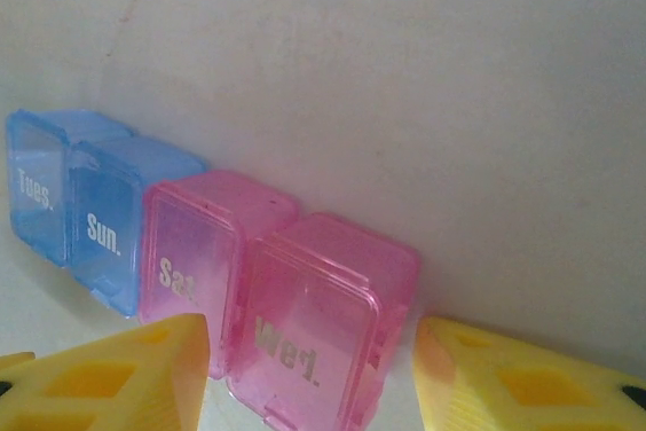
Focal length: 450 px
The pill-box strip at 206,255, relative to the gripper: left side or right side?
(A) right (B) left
(B) left
